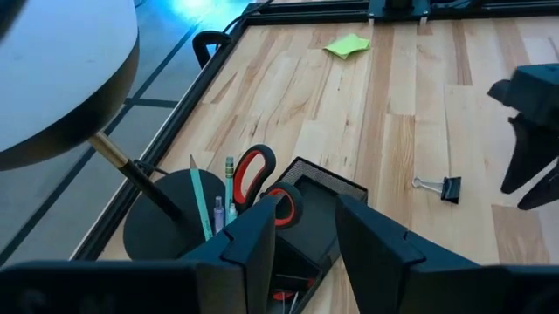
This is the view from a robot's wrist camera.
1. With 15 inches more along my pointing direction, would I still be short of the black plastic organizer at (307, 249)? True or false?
false
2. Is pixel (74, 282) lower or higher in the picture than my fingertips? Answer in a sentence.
In the picture, pixel (74, 282) appears lower than the fingertips.
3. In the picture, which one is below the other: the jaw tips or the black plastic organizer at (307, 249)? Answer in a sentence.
In the picture, the black plastic organizer at (307, 249) is below the jaw tips.
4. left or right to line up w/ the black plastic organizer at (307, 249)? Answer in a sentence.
To grasp the black plastic organizer at (307, 249), the jaws have to slide right.
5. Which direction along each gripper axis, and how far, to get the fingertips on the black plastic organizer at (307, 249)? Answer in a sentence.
Go 0.8 inches to the right, 6.4 inches down and 7.4 inches forward.
